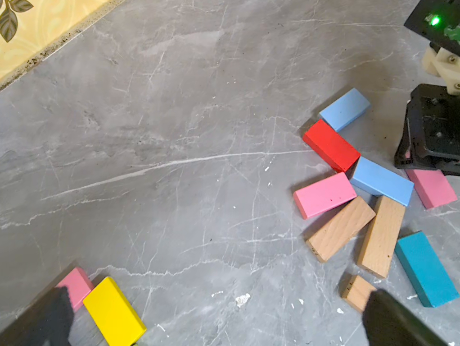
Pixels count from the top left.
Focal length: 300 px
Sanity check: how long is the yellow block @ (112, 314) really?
6.1 centimeters
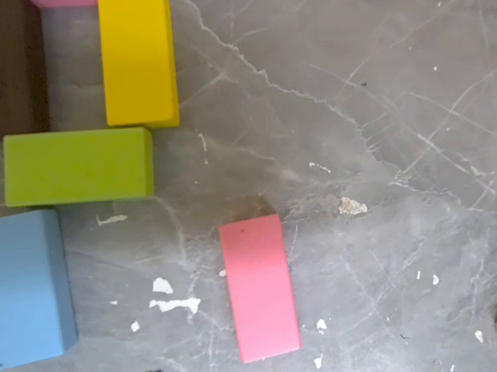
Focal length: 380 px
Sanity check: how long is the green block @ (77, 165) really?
6.3 centimeters
